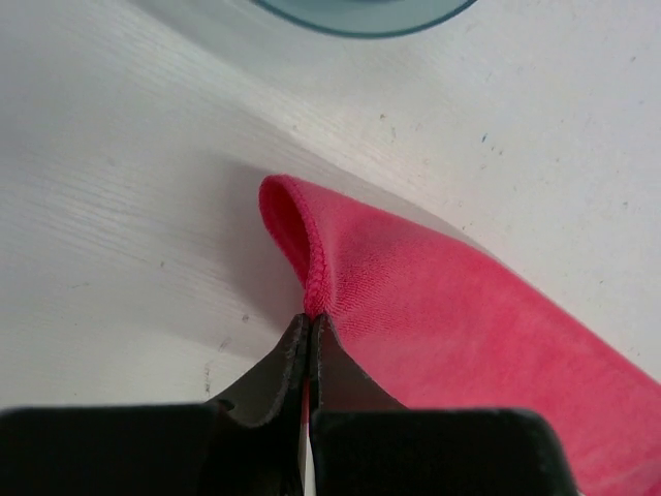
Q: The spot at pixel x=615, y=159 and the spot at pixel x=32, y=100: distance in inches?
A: 15.4
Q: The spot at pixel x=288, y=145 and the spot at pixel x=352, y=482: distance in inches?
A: 8.8
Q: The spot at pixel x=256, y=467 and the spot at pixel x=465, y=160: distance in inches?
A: 10.4
